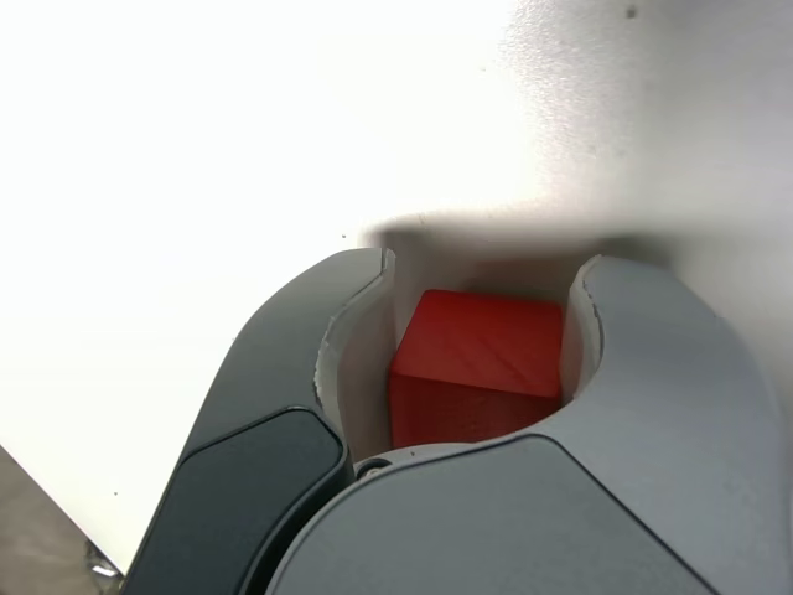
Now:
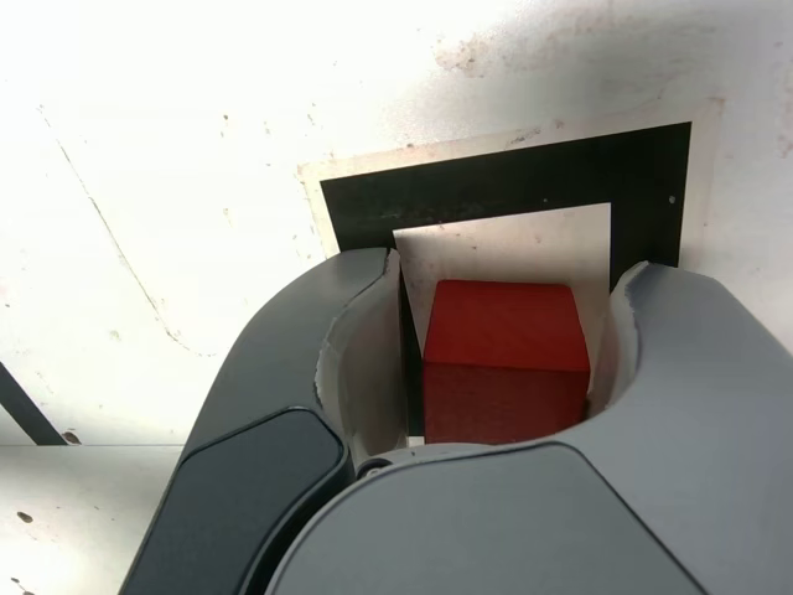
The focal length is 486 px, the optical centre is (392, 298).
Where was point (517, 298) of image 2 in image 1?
moved
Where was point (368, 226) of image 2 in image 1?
moved
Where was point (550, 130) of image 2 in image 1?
out of view
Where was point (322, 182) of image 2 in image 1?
out of view
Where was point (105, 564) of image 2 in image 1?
out of view
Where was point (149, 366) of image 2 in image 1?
out of view
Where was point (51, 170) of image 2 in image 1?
out of view
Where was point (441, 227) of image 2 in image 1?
moved
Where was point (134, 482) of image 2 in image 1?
out of view
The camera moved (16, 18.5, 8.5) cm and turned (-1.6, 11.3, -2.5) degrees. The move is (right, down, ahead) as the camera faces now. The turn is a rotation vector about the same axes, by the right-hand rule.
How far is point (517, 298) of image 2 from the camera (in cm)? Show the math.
In image 1: it moved, so can't triangulate
Depth by eye ≈ 14.0 cm
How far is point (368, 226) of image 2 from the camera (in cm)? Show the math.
In image 1: it moved, so can't triangulate
Depth by eye ≈ 14.6 cm
